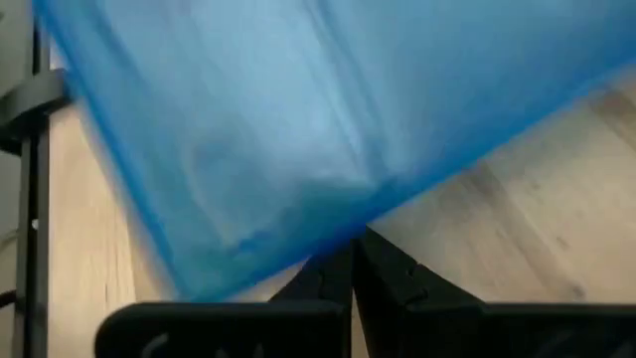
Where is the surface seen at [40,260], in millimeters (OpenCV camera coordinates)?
(-103, 29, 118)

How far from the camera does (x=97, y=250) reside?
0.373ft

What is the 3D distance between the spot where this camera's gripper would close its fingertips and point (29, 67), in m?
0.17

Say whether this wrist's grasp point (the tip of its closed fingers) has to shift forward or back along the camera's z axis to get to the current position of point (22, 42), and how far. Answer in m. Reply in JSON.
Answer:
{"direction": "forward", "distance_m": 0.052}

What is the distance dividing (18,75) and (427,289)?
20.3 cm

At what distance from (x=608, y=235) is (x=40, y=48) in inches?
9.22

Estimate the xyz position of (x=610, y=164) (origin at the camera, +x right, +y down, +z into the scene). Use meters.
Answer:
(0.071, -0.004, 0.078)

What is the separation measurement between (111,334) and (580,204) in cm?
9.6

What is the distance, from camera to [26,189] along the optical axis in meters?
0.13

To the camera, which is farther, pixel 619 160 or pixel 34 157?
pixel 34 157

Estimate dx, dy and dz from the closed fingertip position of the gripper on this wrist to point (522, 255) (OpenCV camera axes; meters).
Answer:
(0.038, -0.001, -0.032)

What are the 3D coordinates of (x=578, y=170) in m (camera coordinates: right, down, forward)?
(0.065, -0.002, 0.081)

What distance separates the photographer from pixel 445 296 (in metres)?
0.06

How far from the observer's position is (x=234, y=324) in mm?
36

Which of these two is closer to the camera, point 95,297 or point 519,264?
point 519,264

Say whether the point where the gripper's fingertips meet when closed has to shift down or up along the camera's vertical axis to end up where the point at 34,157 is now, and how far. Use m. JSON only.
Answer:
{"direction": "up", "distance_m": 0.028}

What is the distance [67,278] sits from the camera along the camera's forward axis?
0.369 feet

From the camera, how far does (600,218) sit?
0.07 m

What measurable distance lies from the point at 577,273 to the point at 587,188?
0.02 metres

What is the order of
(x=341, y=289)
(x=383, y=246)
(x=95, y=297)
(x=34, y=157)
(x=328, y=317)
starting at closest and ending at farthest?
(x=328, y=317)
(x=341, y=289)
(x=383, y=246)
(x=95, y=297)
(x=34, y=157)

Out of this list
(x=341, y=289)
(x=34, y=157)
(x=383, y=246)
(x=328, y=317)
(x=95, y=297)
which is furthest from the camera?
(x=34, y=157)

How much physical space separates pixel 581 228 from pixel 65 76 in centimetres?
19.8

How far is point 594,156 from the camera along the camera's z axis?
80 mm

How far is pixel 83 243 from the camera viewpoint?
0.381 ft

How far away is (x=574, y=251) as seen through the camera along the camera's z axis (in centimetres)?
7.5

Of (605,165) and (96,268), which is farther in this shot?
(96,268)
